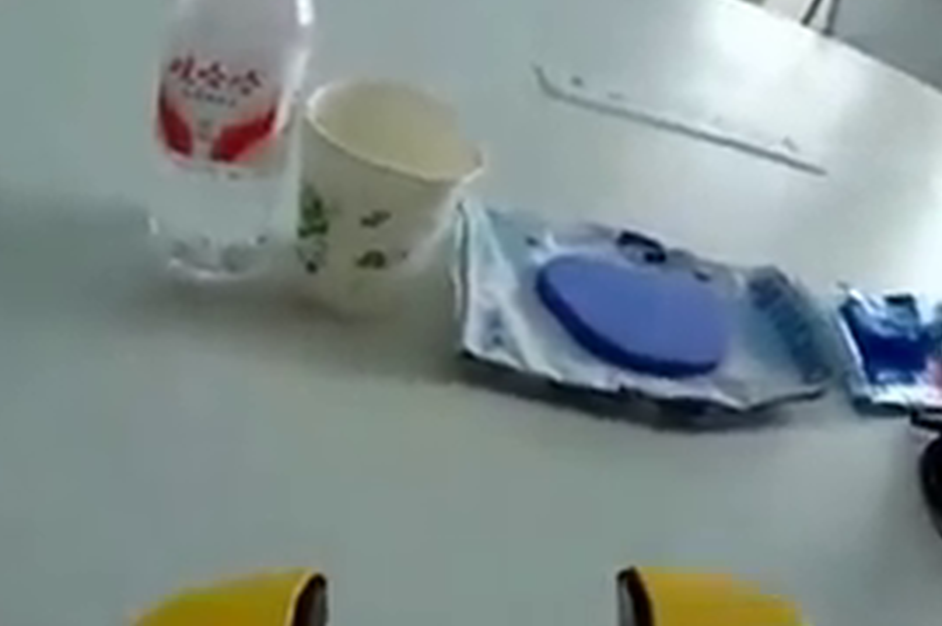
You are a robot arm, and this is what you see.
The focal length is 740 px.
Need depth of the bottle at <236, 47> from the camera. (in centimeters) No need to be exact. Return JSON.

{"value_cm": 23}

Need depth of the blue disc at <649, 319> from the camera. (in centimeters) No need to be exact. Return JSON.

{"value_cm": 35}

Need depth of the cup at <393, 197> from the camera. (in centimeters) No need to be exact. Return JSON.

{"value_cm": 27}

